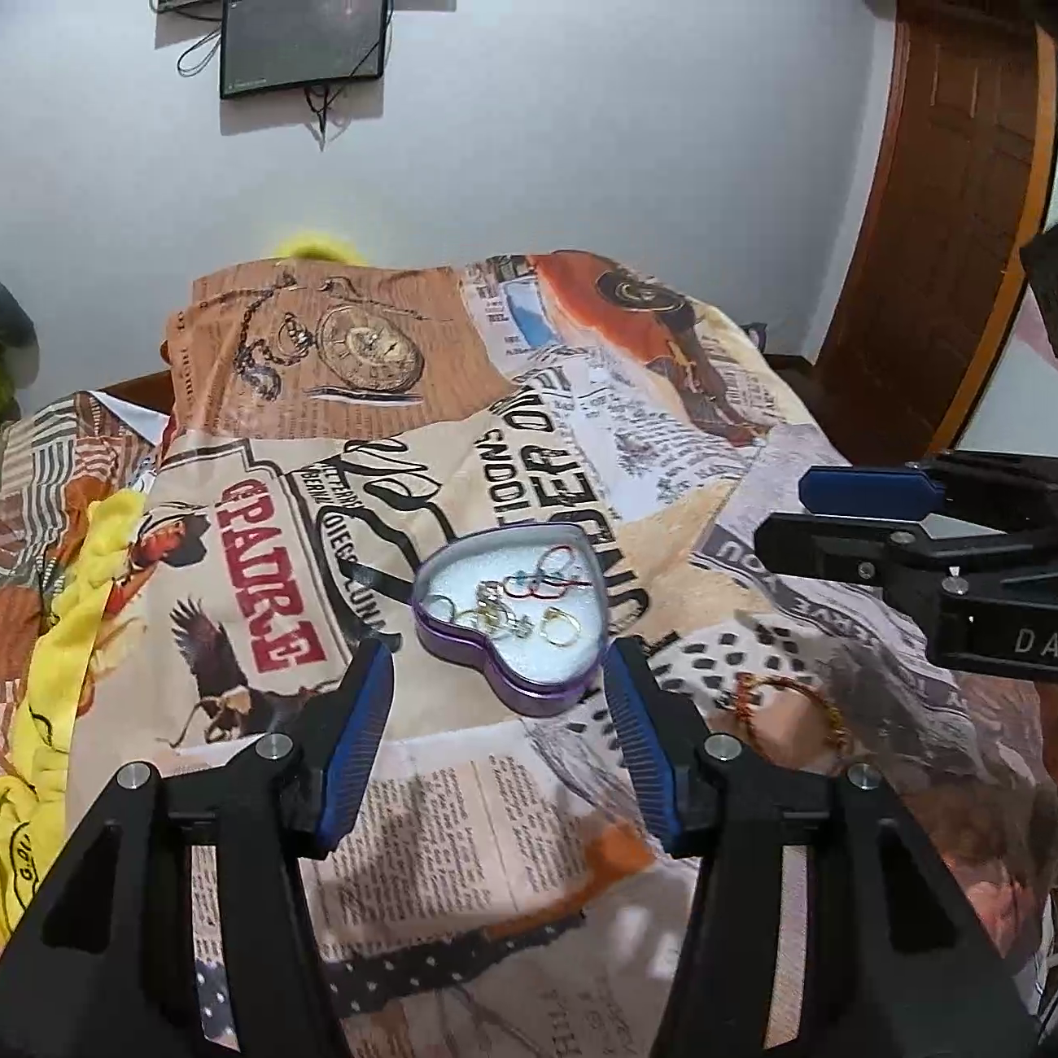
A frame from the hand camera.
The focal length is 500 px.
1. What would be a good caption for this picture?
A gripper with blue-padded jaws reaches over a bed covered in a newspaper-style print.
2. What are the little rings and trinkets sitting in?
A heart-shaped purple tin
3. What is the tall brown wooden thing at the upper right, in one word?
Door
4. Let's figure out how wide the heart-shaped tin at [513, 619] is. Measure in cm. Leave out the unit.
9.7
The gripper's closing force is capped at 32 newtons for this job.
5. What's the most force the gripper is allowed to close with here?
The closing force is capped at 32 newtons.
